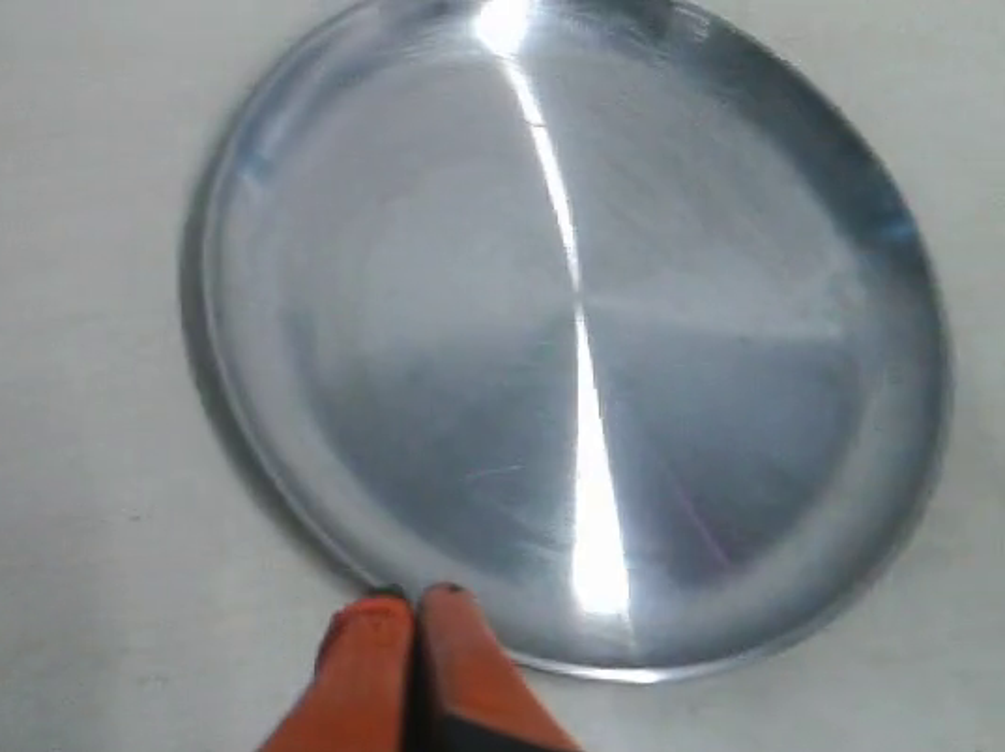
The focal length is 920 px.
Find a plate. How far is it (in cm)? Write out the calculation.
Position in the image: (425, 337)
Endpoints: (188, 341), (946, 341)
Size in the image = 946 − 188 = 758 px
Real size ≈ 25.4 cm
Distance from the camera = focal length × real size ÷ size in the image = 920 × 25.4 ÷ 758 = 30.8 cm
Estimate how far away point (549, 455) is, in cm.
29.1
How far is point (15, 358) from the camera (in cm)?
27.5
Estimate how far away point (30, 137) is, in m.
0.298
